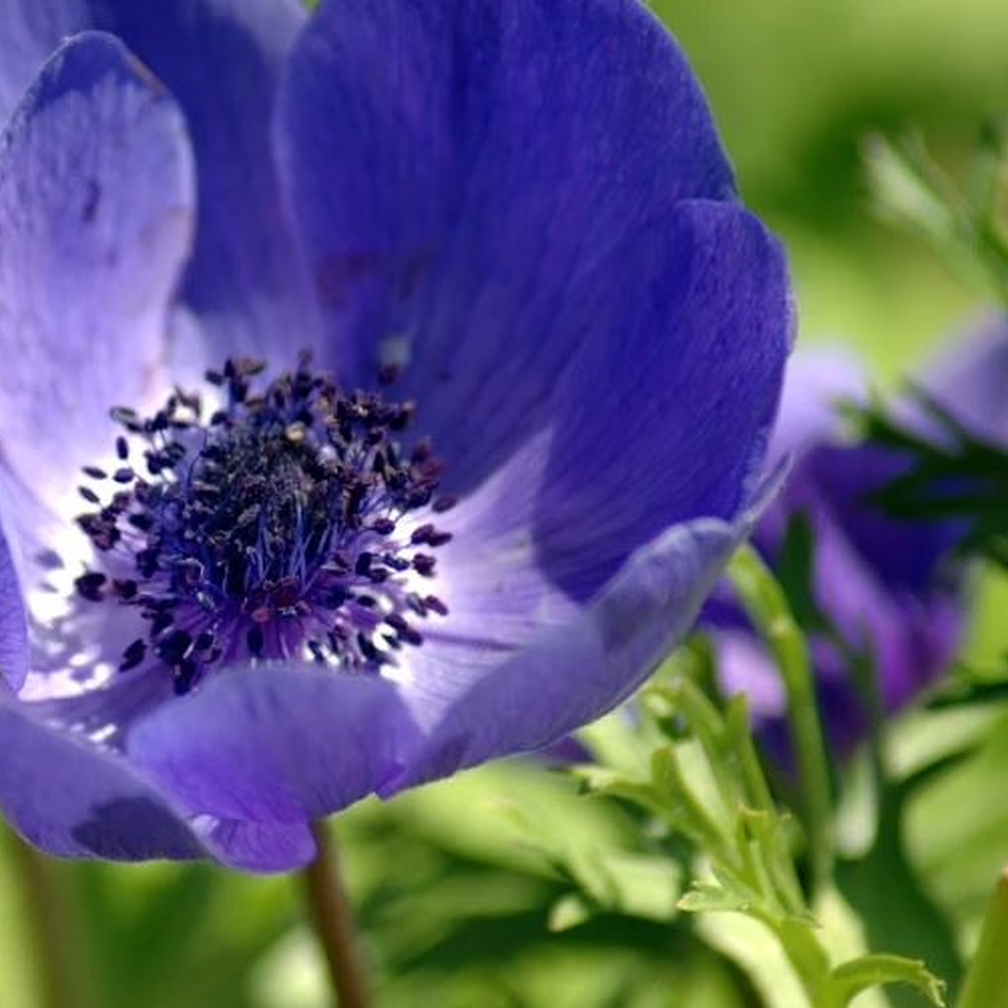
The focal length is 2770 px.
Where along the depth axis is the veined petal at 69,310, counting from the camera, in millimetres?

Looks like 193 millimetres.

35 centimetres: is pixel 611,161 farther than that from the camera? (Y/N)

N

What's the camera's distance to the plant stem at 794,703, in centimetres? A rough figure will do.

Roughly 17 centimetres from the viewpoint.

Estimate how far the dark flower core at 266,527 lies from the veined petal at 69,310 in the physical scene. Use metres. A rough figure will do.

Somewhere around 0.02 metres.

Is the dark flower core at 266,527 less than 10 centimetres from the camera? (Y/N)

N

